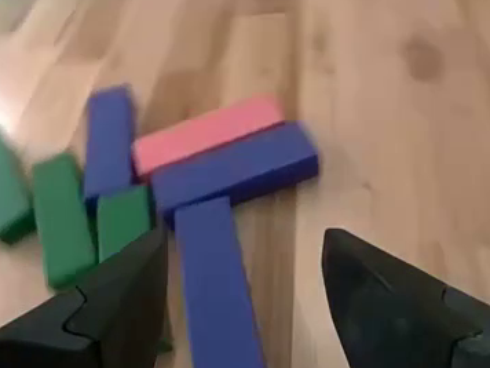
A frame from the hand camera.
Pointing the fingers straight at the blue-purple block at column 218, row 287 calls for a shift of 0.01 meters to the left and 0.04 meters down.
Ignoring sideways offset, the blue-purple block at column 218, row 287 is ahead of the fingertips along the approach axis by 0.05 meters.
